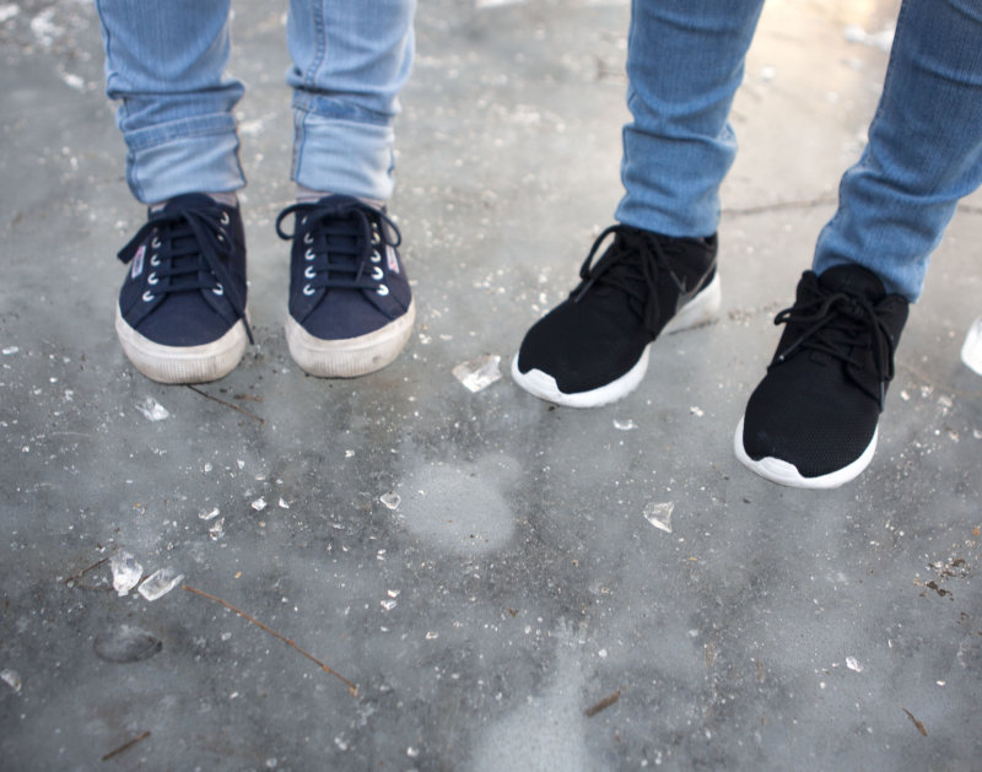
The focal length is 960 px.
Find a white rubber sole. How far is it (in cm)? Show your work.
Position in the image: (635, 374)
Edge pixels: (544, 399), (721, 298)
Apparent span = √((721 - 544)² + (399 - 298)²) = 204 px
Physical span ≈ 16.3 cm
Distance from the camera = focal length · physical span / apparent span = 960 · 16.3 / 204 = 76.7 cm
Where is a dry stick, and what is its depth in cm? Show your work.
Position in the image: (276, 635)
Edge pixels: (182, 584), (357, 689)
Apparent span = √((357 - 182)² + (689 - 584)²) = 204 px
Physical span ≈ 12.7 cm
Distance from the camera = focal length · physical span / apparent span = 960 · 12.7 / 204 = 59.8 cm
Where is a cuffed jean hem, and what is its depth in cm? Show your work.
Position in the image: (184, 158)
Edge pixels: (127, 168), (238, 149)
Apparent span = √((238 - 127)² + (168 - 149)²) = 113 px
Physical span ≈ 9.1 cm
Distance from the camera = focal length · physical span / apparent span = 960 · 9.1 / 113 = 77.3 cm
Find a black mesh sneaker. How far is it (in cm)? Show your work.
Position in the image: (825, 381)
Edge pixels: (783, 484), (867, 270)
Apparent span = √((867 - 783)² + (484 - 270)²) = 230 px
Physical span ≈ 17.2 cm
Distance from the camera = focal length · physical span / apparent span = 960 · 17.2 / 230 = 71.8 cm
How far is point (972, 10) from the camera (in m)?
0.599
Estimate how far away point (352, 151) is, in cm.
78.2
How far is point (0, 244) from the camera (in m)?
0.875
